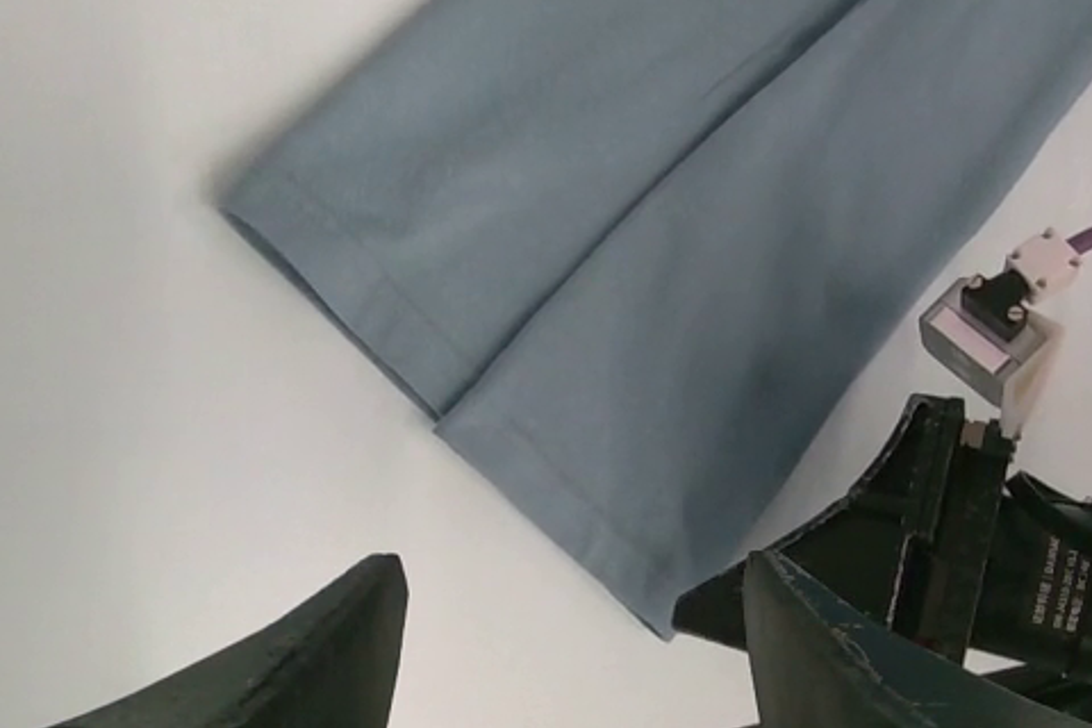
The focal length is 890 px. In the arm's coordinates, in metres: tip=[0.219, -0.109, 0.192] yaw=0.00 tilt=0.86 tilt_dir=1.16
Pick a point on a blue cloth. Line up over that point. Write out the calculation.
Blue cloth: at (626, 203)
Going straight down, the gripper lands at: (351, 461)
Offset right in the image ≈ 0.109 m
Offset up in the image ≈ 0.095 m
Image right, in the arm's axes = (cos(yaw), sin(yaw)) = (cos(0.00), sin(0.00)) = (1.000, 0.000)
Image up, in the arm's axes = (-sin(yaw), cos(yaw)) = (0.000, 1.000)
Move = offset right × image right + offset up × image up = 0.109 × (1.000, 0.000) + 0.095 × (0.000, 1.000) = (0.109, 0.095) m
Goal = tip + move = (0.219, -0.109) + (0.109, 0.095) = (0.328, -0.014) m
Distance to move = √(0.109² + 0.095²) = 0.145 m
Lined up to begin with (within 0.02 m)? 0.145 ≥ 0.02, so no
